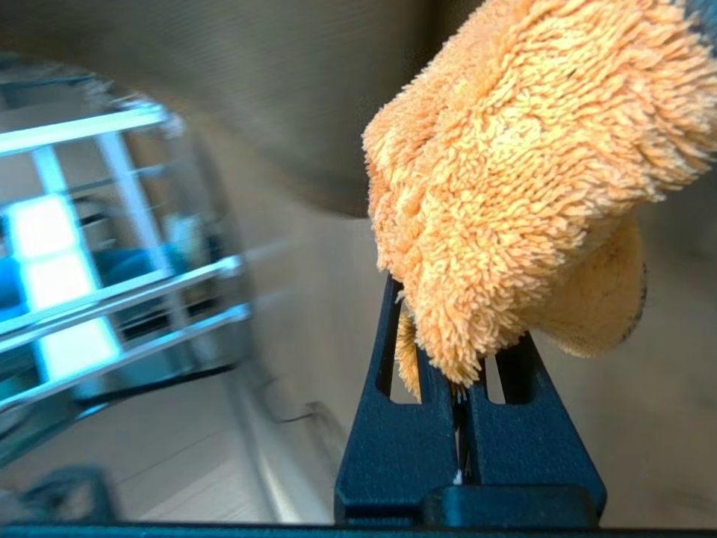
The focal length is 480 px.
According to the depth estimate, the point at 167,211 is 1.80m from the camera.
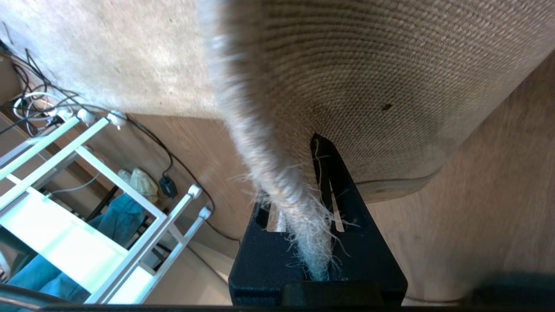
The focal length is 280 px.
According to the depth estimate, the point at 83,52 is 0.69m from the camera.
